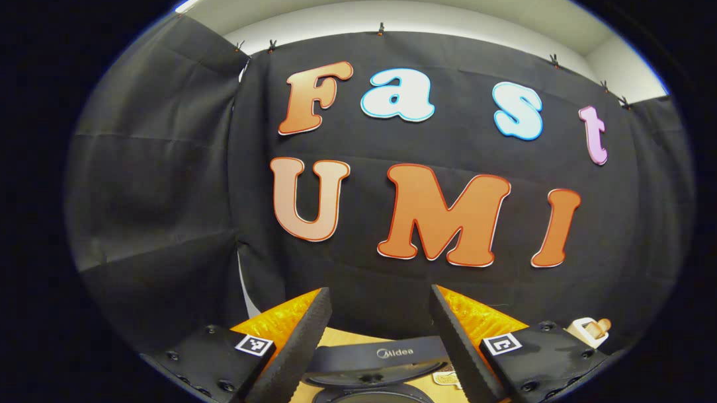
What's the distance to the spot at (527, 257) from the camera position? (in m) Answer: 0.495
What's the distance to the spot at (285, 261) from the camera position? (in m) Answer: 0.834
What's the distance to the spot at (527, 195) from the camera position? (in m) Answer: 0.491
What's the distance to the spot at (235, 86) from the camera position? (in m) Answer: 0.742
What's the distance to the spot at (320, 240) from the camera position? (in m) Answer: 0.713
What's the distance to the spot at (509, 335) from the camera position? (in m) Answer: 0.057
